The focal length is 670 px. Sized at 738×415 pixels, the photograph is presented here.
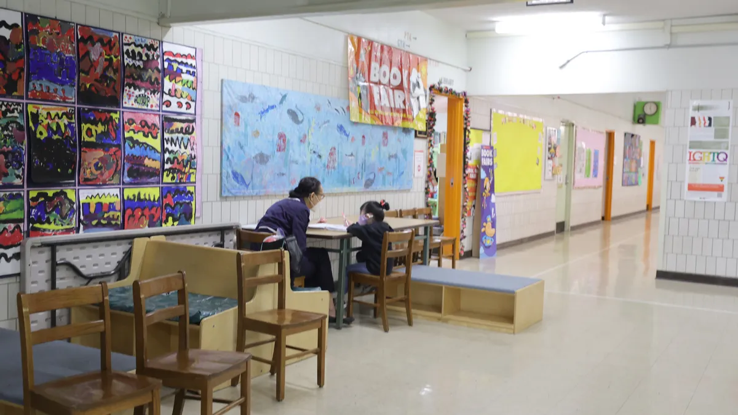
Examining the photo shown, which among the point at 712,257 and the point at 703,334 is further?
the point at 712,257

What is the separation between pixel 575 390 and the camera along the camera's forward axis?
4.27 m

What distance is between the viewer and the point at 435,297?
20.9 ft

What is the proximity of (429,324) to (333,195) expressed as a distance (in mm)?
1885

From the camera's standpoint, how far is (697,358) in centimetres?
506

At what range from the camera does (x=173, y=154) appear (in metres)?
5.21

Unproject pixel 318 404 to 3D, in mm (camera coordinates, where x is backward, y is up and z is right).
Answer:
(-3885, -1142, -291)

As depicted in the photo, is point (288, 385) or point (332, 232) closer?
point (288, 385)

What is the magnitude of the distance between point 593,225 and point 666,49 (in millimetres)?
7292

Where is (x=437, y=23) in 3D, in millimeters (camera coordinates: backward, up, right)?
(-8836, 2426, 905)

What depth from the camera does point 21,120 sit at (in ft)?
13.6

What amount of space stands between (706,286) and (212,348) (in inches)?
261

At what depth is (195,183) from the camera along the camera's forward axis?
17.8 ft

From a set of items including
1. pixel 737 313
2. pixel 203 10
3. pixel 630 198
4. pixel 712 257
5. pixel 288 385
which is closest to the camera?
pixel 288 385

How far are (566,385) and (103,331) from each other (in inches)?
114

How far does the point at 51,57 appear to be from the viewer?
14.0ft

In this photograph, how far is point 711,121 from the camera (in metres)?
8.20

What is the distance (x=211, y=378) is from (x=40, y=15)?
8.81ft

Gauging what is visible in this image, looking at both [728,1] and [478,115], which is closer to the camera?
[728,1]

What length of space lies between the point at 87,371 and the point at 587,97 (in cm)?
1261

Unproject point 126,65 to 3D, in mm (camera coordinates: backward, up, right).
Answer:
(-4785, 1015, -1729)

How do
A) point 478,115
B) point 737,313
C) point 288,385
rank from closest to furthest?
point 288,385 → point 737,313 → point 478,115

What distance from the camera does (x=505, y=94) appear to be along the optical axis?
30.9ft
